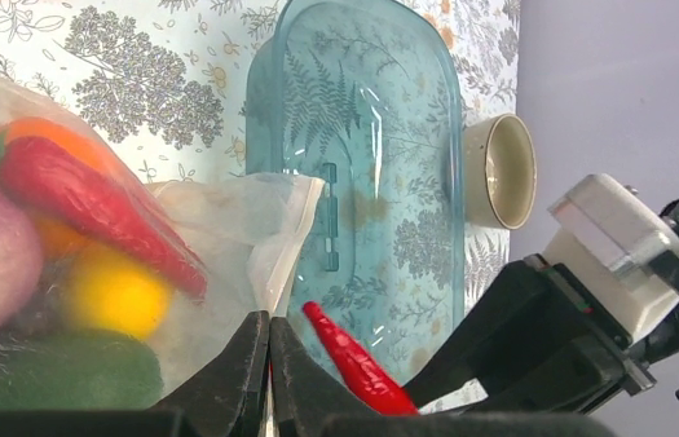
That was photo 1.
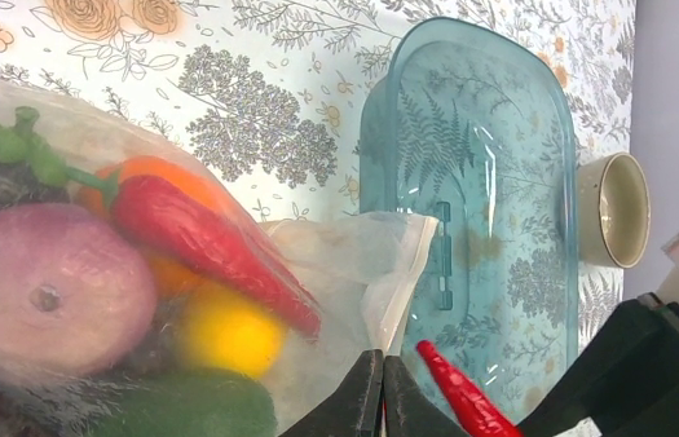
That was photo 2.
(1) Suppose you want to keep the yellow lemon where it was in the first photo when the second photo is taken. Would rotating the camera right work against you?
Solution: no
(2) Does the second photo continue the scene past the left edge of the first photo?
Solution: yes
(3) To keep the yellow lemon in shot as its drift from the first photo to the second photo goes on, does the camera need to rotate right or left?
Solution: right
